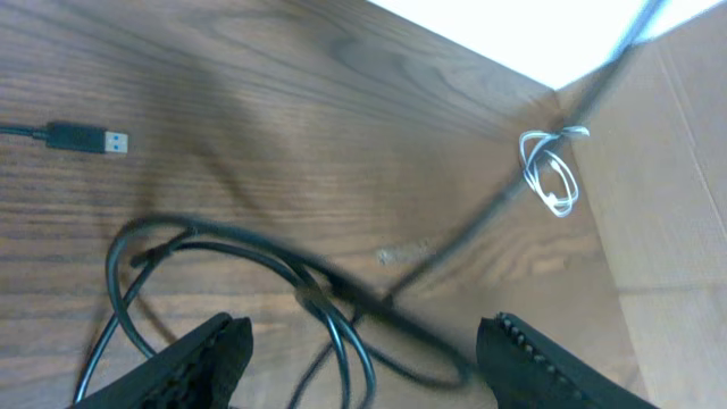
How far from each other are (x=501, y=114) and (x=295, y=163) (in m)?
0.387

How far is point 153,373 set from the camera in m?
0.063

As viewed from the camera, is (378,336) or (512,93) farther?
(512,93)

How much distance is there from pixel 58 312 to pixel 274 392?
0.136 meters

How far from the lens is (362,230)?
0.339 metres

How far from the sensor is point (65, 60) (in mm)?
228

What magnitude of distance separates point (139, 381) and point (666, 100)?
0.790m

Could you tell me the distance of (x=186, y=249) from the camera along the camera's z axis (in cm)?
24.2

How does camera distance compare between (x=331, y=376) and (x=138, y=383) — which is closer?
(x=138, y=383)

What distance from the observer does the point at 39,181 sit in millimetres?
204

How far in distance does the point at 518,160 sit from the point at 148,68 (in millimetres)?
494

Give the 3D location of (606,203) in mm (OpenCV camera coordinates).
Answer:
(443, -2, 677)

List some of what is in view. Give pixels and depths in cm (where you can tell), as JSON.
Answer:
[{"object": "cables", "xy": [284, 267]}, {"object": "USB plug", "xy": [84, 139], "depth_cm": 22.2}]

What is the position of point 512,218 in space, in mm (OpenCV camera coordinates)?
(202, 19, 508)

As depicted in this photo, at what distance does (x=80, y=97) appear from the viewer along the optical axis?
0.228 metres

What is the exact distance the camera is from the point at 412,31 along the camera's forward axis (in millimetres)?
481

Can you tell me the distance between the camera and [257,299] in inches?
10.33
